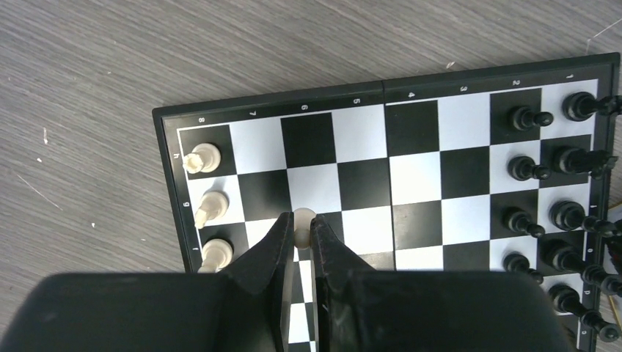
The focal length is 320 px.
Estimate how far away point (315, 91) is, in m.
0.192
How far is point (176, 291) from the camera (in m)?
0.032
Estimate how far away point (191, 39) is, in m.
0.199
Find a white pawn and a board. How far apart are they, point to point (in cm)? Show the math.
White pawn: at (202, 161), depth ≈ 17.4 cm
Board: at (383, 153), depth ≈ 19.8 cm
Gap across the image ≈ 10.5 cm
Depth gap = 19.8 - 17.4 = 2.4 cm
Total distance = √(gap across the image² + depth gap²) = √(10.5² + 2.4²) = 10.8 cm
